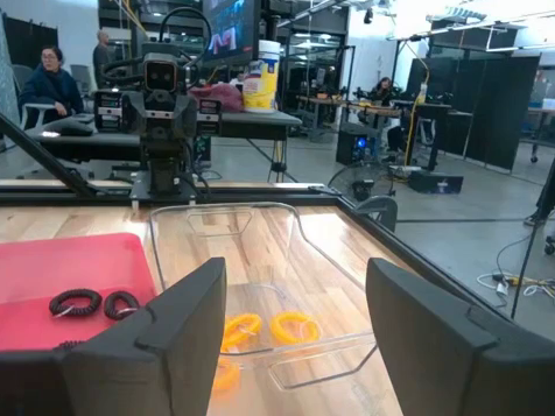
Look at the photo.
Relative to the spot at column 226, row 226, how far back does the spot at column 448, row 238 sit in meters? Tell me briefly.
The spot at column 448, row 238 is 2.41 m farther back.
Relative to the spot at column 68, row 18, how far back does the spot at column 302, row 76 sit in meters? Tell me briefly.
The spot at column 302, row 76 is 0.96 m farther back.
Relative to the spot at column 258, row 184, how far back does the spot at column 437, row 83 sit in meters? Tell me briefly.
The spot at column 437, row 83 is 4.20 m farther back.
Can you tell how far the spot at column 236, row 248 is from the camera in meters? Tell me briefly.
The depth is 0.58 m.
